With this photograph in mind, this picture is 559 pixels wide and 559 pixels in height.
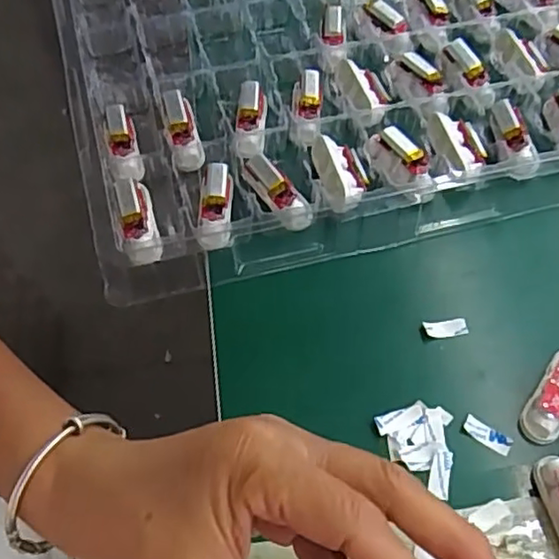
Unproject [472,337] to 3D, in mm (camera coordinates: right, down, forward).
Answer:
(116, 35, 376)

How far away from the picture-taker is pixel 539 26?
50.3cm

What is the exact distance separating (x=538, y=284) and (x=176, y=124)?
0.261 metres

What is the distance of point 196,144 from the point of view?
1.421ft

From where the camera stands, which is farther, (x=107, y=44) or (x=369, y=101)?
(x=107, y=44)

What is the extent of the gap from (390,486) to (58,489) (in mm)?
122

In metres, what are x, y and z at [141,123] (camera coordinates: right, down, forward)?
(-0.102, -0.115, 0.467)

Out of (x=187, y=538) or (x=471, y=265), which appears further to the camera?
(x=471, y=265)

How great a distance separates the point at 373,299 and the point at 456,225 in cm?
8.0

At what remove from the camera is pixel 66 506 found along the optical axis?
22.8 cm

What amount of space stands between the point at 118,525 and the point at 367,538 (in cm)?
8.4

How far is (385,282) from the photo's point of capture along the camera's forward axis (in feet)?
1.303

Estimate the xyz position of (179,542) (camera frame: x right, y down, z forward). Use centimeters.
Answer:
(-3.2, 8.5, 20.1)

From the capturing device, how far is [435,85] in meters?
0.466

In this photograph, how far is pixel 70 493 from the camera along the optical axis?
0.228 metres

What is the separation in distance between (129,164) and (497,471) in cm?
29.6

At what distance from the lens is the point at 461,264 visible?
40.4cm

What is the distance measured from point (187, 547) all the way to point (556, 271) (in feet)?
1.008

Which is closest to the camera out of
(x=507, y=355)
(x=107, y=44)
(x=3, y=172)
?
(x=507, y=355)

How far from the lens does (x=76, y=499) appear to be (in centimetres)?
22.5

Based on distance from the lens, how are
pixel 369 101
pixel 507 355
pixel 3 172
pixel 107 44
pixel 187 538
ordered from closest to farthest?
pixel 187 538 → pixel 507 355 → pixel 369 101 → pixel 107 44 → pixel 3 172

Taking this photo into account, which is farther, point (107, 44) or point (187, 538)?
point (107, 44)

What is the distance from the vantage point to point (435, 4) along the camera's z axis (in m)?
0.506
